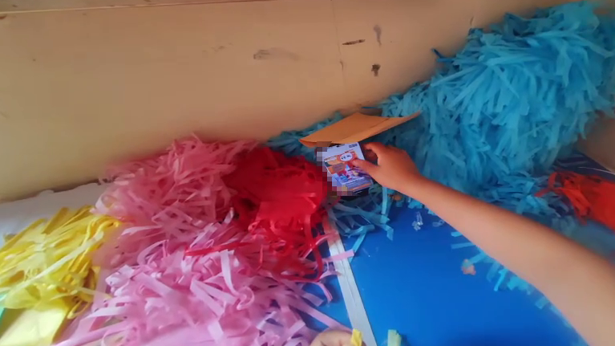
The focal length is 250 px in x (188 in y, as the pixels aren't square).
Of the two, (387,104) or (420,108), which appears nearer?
(420,108)

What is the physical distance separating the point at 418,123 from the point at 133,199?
0.492 metres

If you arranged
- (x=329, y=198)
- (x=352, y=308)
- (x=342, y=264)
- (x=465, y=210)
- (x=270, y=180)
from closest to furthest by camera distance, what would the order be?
(x=465, y=210), (x=352, y=308), (x=342, y=264), (x=329, y=198), (x=270, y=180)

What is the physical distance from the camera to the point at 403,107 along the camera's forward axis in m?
0.460

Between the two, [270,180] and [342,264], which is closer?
[342,264]

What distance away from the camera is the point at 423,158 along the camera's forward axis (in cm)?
41.8

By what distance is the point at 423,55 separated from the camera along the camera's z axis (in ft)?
1.427

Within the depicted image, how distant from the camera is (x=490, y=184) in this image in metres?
0.420

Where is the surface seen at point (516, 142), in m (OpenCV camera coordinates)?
(0.355, -0.062, 0.353)

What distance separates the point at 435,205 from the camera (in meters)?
0.357

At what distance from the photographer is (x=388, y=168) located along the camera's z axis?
0.391 m

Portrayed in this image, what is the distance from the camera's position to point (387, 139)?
0.473 metres

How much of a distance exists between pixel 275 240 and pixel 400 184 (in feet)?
0.768

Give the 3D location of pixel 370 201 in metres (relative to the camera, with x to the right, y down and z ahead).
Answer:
(0.119, 0.073, 0.486)

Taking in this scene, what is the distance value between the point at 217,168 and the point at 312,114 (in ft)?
0.742

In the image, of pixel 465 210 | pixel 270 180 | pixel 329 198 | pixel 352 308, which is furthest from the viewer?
pixel 270 180

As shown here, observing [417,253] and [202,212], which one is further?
[202,212]

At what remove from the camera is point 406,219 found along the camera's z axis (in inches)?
17.67

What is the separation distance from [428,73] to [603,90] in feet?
1.060

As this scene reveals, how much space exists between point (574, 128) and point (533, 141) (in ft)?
0.284

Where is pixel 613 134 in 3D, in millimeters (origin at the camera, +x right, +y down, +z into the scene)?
(607, -87, 348)

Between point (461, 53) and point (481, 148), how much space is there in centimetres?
24.3

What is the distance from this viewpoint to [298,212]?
18.46 inches
